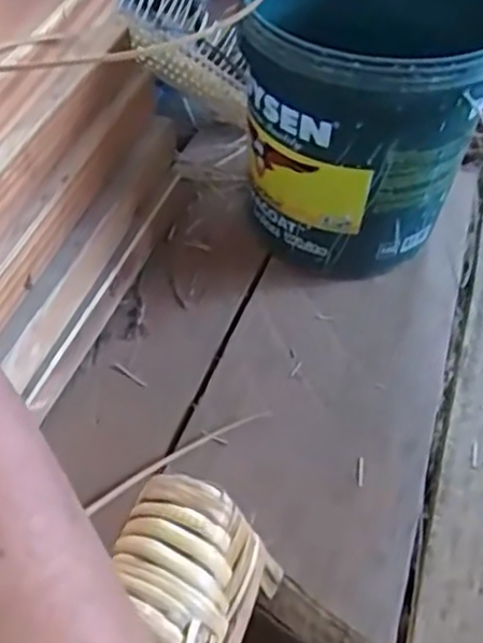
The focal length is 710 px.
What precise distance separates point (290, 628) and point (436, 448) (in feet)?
1.817

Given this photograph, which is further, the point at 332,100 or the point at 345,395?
the point at 345,395

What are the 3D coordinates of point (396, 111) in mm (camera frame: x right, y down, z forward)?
(165, -224, 757)

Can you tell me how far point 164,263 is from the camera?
3.246 feet

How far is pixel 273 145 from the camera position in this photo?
2.775ft

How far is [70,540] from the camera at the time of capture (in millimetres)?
213

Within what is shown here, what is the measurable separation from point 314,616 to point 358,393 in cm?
52.7

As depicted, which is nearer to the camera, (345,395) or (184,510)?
(184,510)

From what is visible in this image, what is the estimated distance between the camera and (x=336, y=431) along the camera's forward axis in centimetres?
79.7

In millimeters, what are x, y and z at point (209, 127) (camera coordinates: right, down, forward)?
(-56, -335, 1212)

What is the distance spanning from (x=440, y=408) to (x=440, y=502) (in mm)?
143

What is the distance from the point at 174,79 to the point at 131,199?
11.70 inches

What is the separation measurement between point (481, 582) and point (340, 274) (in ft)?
1.366

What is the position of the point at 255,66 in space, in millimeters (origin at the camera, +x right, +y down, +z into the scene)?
(16, -285, 783)

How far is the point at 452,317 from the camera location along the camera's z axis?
0.956m

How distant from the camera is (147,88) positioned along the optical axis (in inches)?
36.97

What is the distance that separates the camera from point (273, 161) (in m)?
0.867

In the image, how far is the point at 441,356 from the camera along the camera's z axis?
91.3cm

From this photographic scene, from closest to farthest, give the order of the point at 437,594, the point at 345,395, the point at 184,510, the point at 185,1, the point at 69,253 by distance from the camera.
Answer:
the point at 184,510 < the point at 437,594 < the point at 69,253 < the point at 345,395 < the point at 185,1

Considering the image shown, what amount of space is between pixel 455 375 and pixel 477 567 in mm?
254

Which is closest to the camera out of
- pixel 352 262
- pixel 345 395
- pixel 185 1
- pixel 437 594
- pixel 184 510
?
pixel 184 510

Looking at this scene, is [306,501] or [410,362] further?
[410,362]

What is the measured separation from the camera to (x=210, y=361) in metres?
0.855
